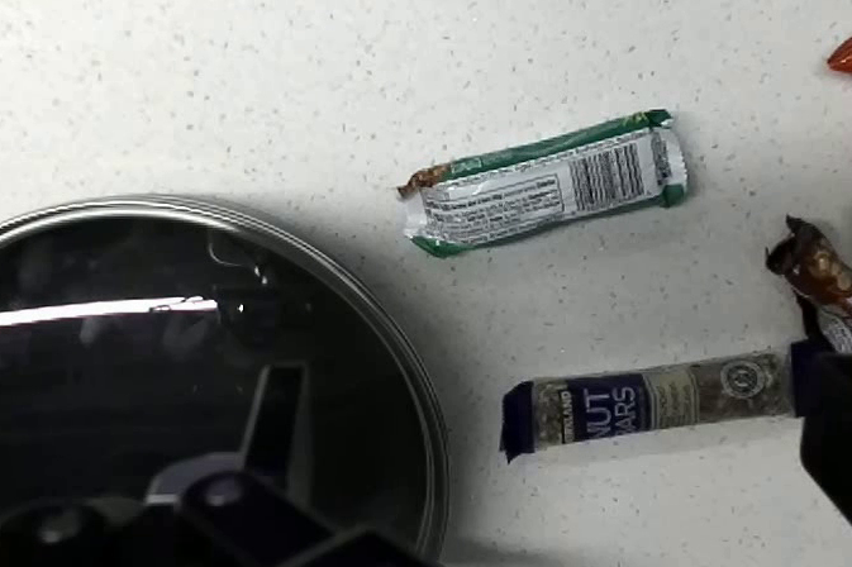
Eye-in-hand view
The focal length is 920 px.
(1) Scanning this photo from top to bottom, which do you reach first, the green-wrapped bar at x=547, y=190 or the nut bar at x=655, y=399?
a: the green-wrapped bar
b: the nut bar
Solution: a: the green-wrapped bar
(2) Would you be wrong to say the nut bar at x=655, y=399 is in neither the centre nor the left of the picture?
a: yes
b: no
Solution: b: no
